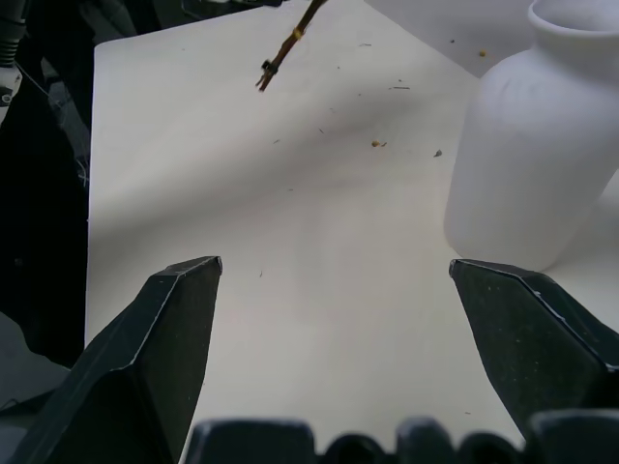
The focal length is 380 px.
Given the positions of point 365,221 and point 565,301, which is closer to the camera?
point 565,301

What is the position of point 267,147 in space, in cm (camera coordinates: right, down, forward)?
(-3.4, -7.6, 34.8)

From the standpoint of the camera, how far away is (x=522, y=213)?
0.194m

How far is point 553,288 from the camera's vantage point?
71 millimetres

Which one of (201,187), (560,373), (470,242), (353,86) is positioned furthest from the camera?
(353,86)

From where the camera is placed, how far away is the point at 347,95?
15.64 inches

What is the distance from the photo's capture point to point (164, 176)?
333 millimetres

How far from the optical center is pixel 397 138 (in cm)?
34.1

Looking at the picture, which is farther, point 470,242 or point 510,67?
point 470,242

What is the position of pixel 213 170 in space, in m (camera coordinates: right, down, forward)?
(-0.079, -0.052, 0.332)

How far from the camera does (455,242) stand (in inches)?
9.78

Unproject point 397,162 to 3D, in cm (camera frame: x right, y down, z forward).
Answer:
(7.7, -5.7, 32.0)

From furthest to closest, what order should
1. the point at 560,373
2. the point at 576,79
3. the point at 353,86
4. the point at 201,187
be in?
the point at 353,86 > the point at 201,187 > the point at 576,79 > the point at 560,373

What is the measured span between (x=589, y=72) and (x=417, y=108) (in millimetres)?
223

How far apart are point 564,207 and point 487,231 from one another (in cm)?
4.1

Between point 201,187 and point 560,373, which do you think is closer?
point 560,373

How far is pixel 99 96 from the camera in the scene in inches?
17.72

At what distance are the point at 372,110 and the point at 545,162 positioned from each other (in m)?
0.223

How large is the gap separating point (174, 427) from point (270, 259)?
0.196m

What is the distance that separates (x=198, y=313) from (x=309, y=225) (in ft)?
0.655

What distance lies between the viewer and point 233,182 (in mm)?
319

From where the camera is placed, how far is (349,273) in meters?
0.251

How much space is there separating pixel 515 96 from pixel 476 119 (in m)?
0.024
